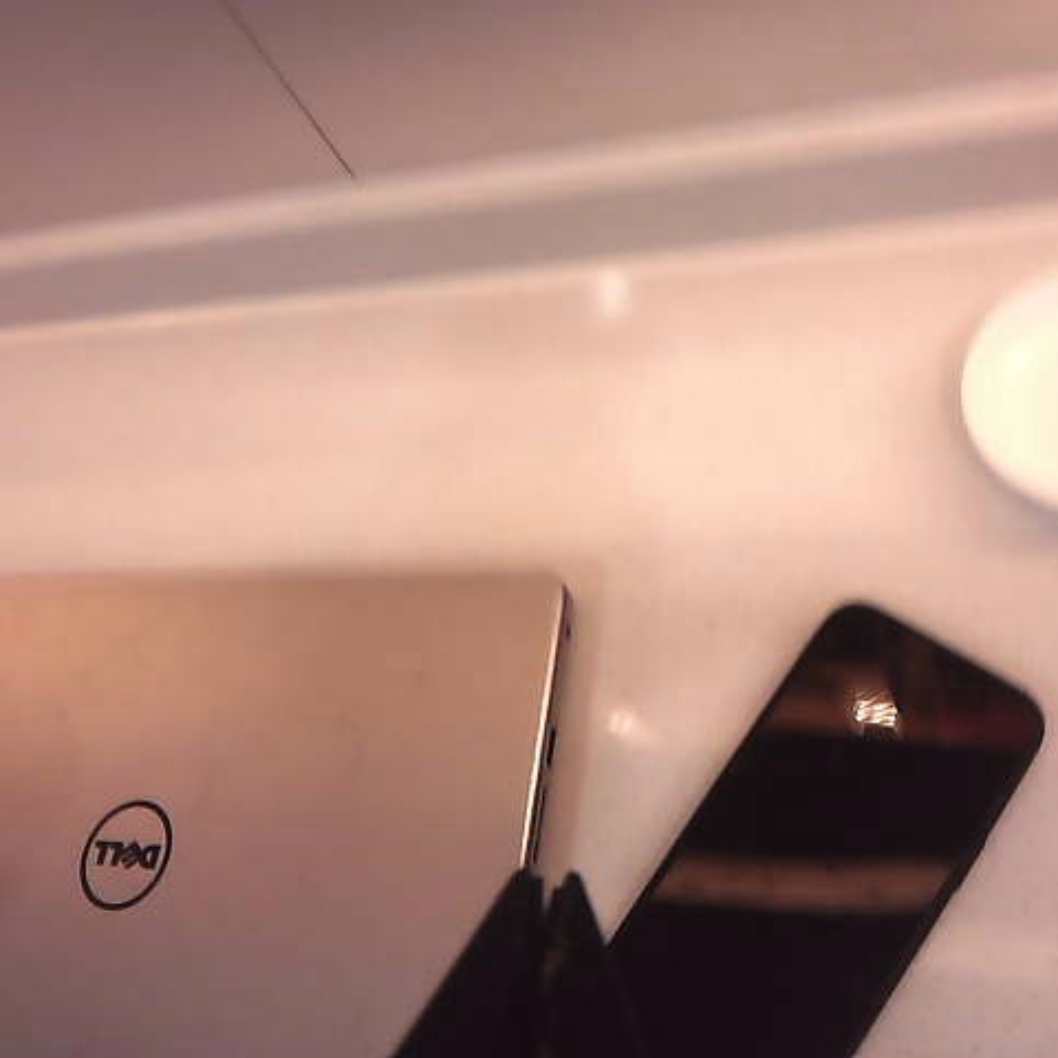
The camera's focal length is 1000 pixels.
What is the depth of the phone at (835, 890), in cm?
31.3
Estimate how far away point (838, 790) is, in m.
0.334
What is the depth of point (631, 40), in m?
0.382
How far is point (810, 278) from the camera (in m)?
0.441
